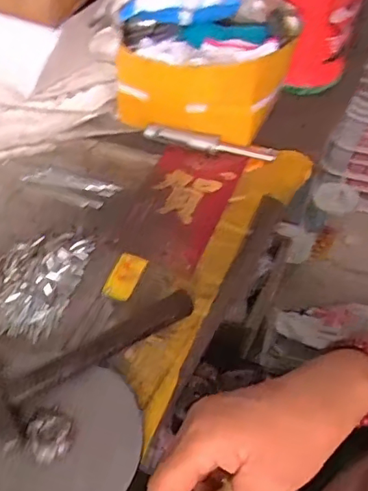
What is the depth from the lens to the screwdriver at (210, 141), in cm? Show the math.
Edges: (143, 130), (275, 158)
Actual size across the view ≈ 14.2 cm
Size in the image = sqrt((275 - 143)^2 + (158 - 130)^2) = 135 px
Focal length ≈ 520 px
Distance from the camera = focal length * actual size / size in the image = 520 * 14.2 / 135 = 54.7 cm
